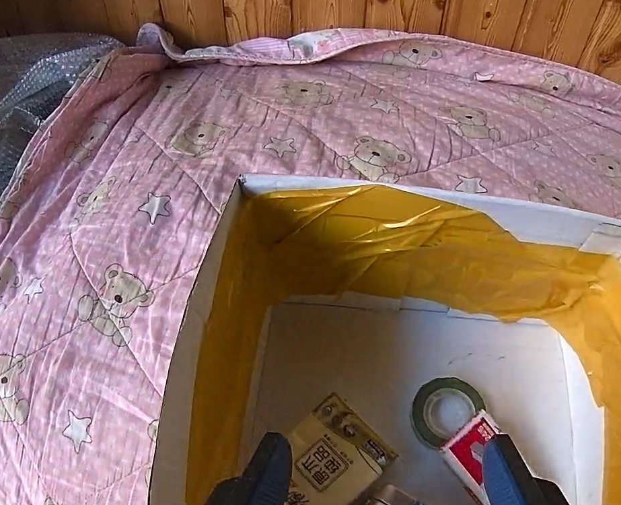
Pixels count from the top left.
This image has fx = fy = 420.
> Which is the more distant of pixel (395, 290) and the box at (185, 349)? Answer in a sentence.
That would be pixel (395, 290).
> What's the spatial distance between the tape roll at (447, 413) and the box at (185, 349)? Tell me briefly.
Straight line: 16.6 cm.
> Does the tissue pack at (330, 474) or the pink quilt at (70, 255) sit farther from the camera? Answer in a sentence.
The farther one is the pink quilt.
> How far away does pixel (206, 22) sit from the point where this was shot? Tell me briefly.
Depth: 49.4 cm.
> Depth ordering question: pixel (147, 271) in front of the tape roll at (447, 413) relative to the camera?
no
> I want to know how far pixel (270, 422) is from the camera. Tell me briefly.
Somewhere near 24.5 cm.
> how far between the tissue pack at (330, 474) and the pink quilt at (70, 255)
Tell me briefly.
Close to 27.6 cm.
